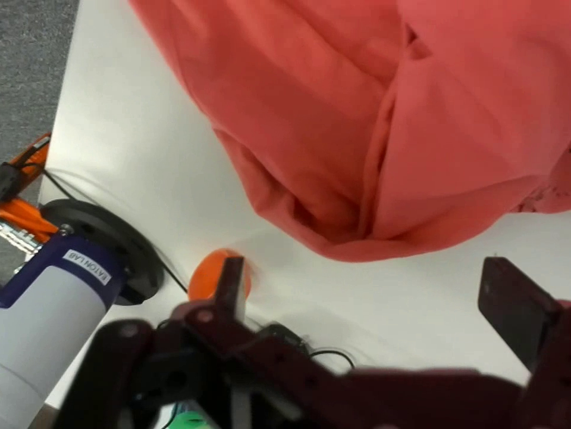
pixel (x=333, y=133) further than 17 cm from cam
Yes.

Depth reading at pixel (x=478, y=157)?
The camera is 24.1 cm from pixel (x=478, y=157).

Which is the closer of the two, pixel (x=151, y=140) or pixel (x=66, y=39)?
Pixel (x=151, y=140), I think.

Between pixel (x=162, y=251) and pixel (x=513, y=254), which is at greater depth?
Farther: pixel (x=162, y=251)

How far is pixel (x=151, y=140) to pixel (x=478, y=157)?
Just about 25.9 cm.

Need depth of pixel (x=270, y=99) from the camera.
It's roughly 29.1 cm from the lens.

Any idea how far pixel (x=333, y=133) is from pixel (x=162, y=251)?
~26.2 cm

Pixel (x=513, y=254) and pixel (x=270, y=99): distance?
roughly 22.5 cm

